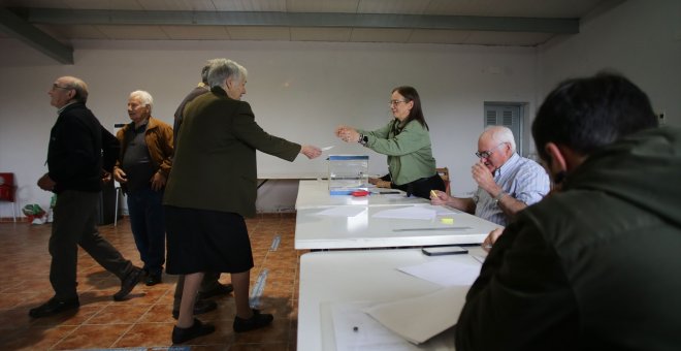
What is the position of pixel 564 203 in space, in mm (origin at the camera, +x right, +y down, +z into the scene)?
(251, 32, 425)

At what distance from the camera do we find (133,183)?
9.21 feet

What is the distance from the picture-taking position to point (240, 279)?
1.91 metres

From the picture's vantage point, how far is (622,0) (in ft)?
14.5

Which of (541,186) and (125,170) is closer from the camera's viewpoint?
(541,186)

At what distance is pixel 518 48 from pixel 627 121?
21.4 ft

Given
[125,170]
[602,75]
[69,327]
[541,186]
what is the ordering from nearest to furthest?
1. [602,75]
2. [541,186]
3. [69,327]
4. [125,170]

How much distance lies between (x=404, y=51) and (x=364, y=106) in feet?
3.58

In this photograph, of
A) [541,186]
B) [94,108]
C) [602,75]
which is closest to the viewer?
[602,75]

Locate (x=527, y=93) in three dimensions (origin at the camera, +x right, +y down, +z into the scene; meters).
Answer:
(3.05, -1.34, 6.20)

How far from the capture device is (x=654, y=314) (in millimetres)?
401

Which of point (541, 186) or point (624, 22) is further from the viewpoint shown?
point (624, 22)

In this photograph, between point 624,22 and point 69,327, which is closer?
point 69,327

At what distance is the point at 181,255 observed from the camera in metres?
1.78

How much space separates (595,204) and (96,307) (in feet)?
9.18

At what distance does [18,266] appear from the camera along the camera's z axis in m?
3.29

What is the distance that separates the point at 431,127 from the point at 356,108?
1.25 meters

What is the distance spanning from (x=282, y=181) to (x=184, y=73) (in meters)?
2.18

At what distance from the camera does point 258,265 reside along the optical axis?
3217 mm

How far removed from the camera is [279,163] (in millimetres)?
5910

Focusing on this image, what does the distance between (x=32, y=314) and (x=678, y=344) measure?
2919 millimetres

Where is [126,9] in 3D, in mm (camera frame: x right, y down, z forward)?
(-2655, -2054, 4715)

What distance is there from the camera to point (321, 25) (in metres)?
4.91
